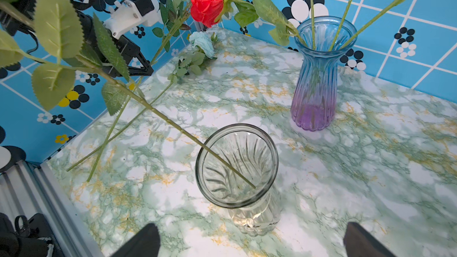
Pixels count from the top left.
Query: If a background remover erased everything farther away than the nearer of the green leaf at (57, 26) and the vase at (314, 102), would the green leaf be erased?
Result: no
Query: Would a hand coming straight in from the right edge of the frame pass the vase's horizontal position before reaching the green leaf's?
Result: yes
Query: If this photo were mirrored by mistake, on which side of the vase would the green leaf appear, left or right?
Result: right
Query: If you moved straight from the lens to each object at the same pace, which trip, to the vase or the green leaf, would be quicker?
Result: the green leaf
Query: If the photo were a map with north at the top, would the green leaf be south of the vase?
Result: no
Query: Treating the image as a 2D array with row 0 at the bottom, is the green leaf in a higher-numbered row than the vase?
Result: yes
